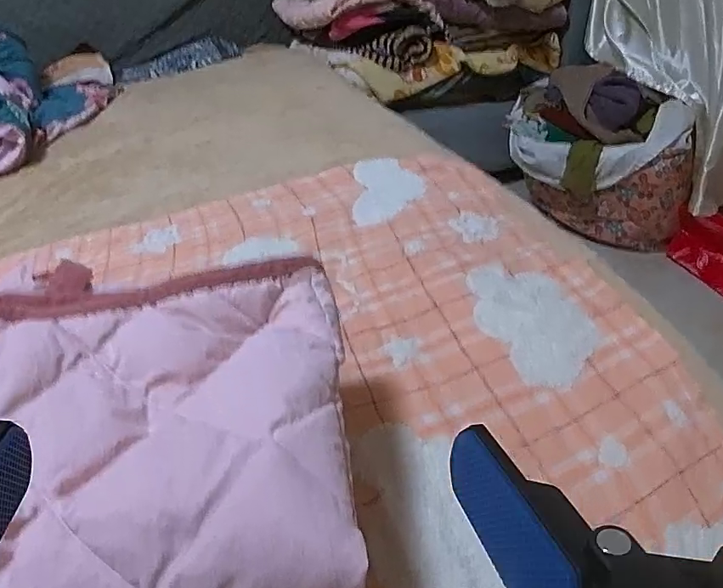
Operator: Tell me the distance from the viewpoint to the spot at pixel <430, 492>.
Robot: 11.4 inches
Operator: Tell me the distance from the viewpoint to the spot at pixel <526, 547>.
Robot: 3.2 inches
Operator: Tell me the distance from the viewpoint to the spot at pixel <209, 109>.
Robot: 41.6 inches
